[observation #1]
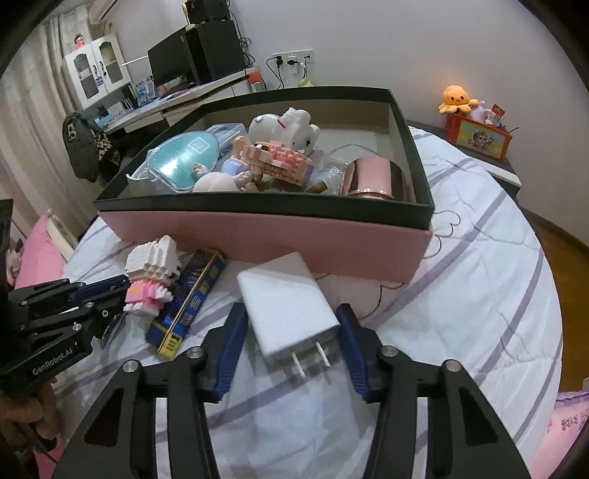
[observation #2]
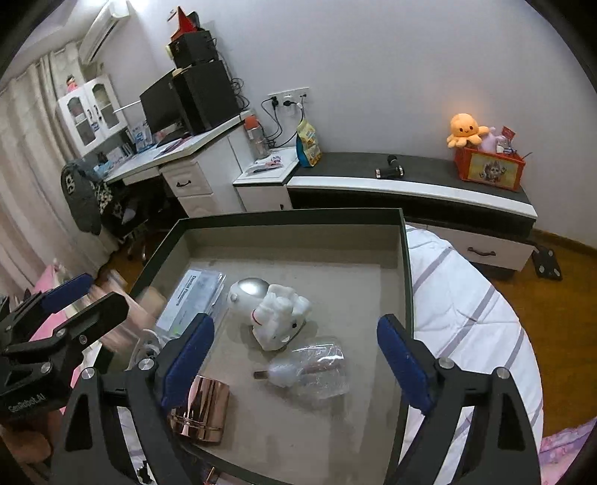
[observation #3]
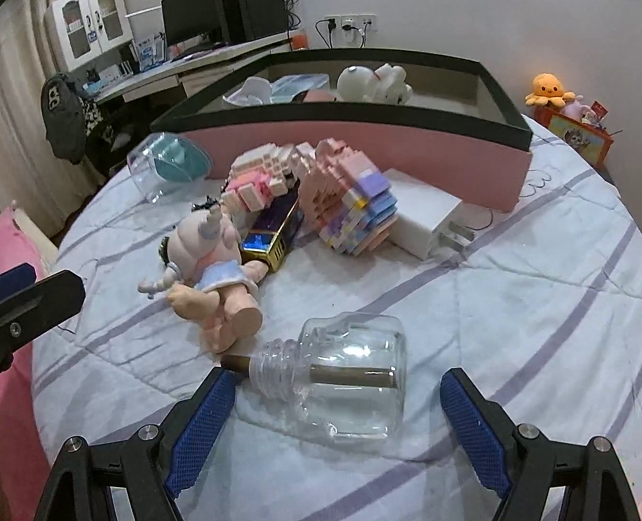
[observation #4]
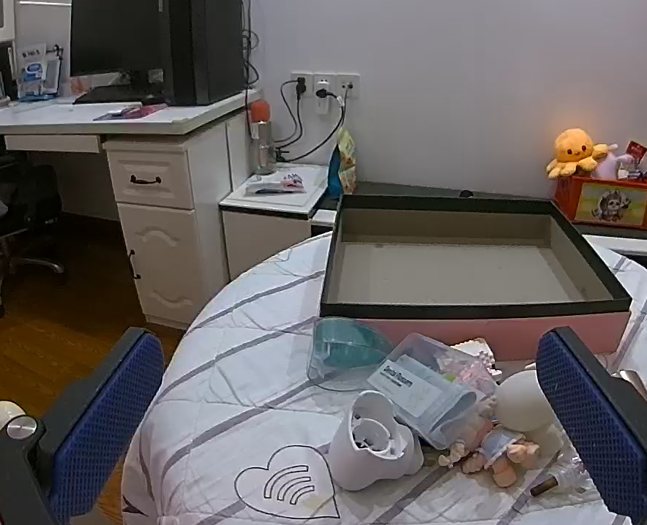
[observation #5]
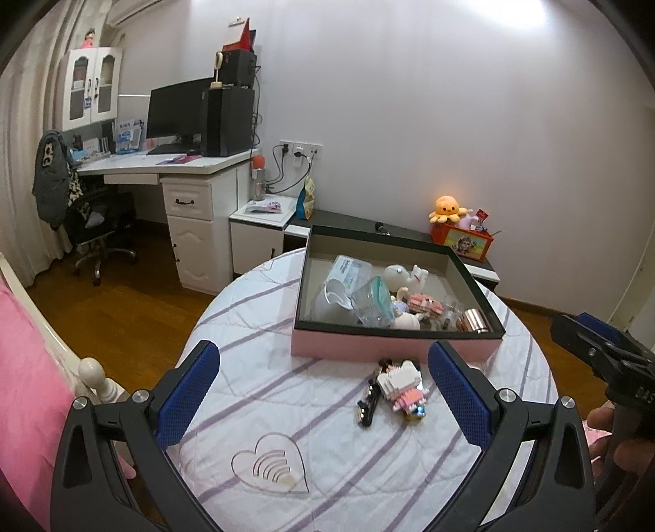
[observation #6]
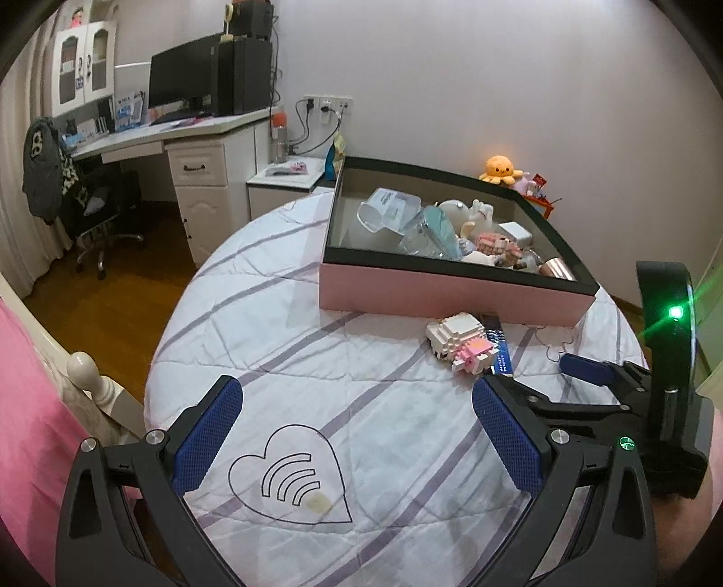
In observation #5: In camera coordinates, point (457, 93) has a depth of 97 centimetres.
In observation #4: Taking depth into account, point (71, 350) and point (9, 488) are 158 centimetres apart.
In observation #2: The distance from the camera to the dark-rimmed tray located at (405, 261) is 17 centimetres.
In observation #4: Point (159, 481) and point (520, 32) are 151 centimetres apart.
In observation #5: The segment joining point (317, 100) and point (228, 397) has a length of 141 centimetres.
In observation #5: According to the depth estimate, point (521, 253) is 136 centimetres from the camera.
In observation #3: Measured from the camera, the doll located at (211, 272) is 12 centimetres away.
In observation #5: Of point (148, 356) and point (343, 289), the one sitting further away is point (148, 356).
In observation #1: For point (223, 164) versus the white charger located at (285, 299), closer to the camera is the white charger located at (285, 299).
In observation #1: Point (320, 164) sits 21 centimetres from the camera.
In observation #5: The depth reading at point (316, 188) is 144 centimetres.
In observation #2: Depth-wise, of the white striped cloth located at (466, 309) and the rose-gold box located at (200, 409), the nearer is the rose-gold box.
